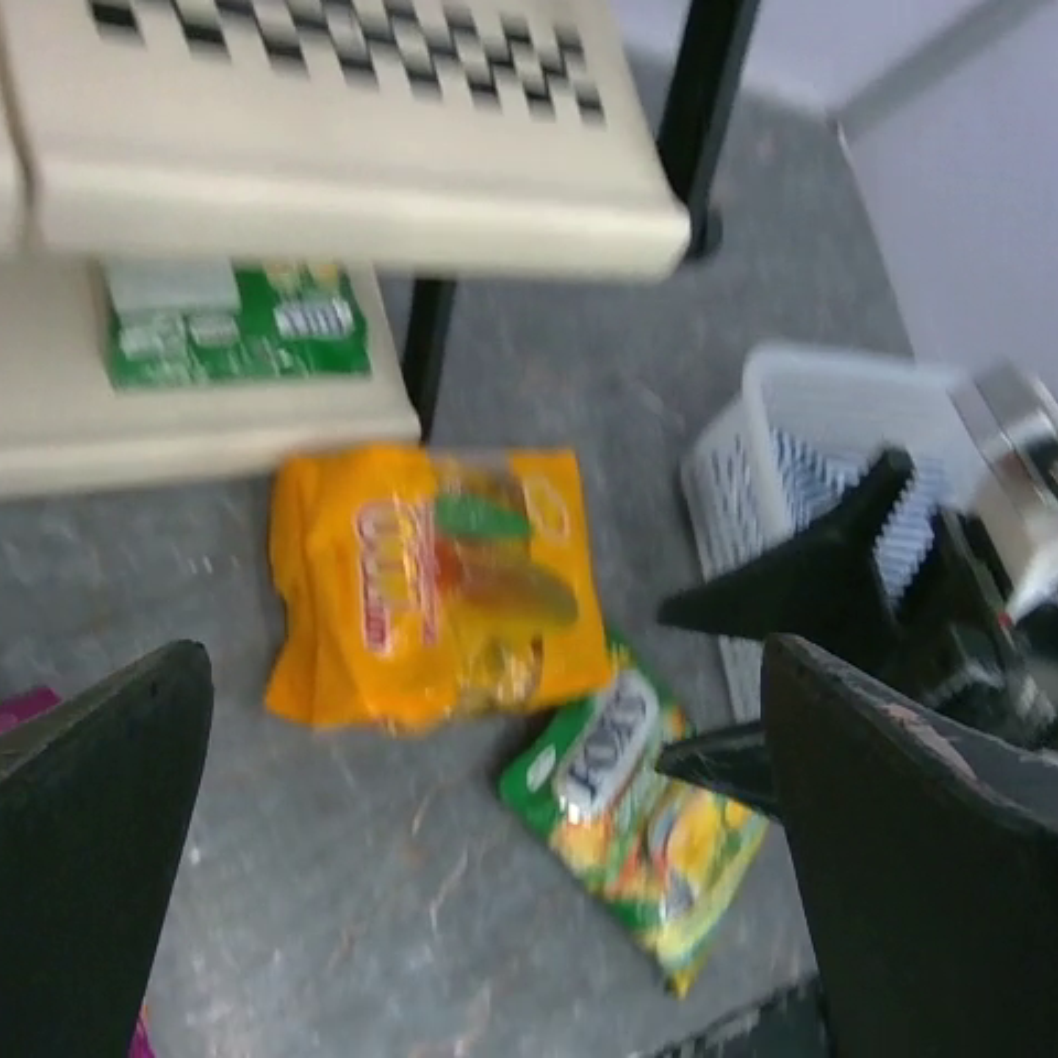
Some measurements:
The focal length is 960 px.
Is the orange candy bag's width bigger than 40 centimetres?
No.
